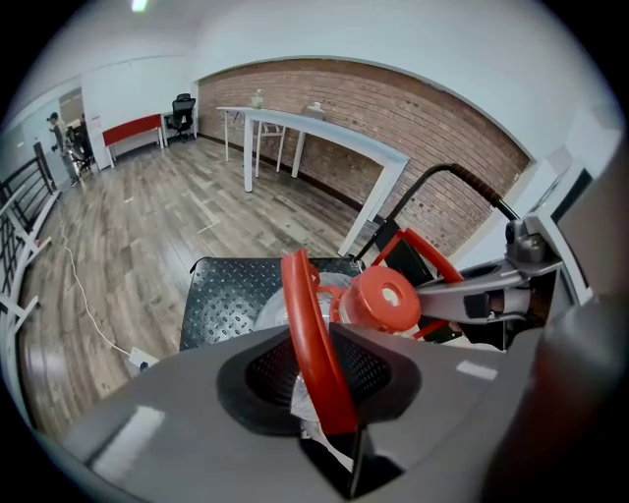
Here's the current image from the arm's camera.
(1) I need to know which of the spot at (205,276) and the spot at (413,183) is farther from the camera.
Solution: The spot at (413,183)
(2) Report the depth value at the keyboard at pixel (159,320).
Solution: I can't spot any keyboard.
(3) camera distance: the spot at (448,255) less than the white table at pixel (332,130)?
Solution: No
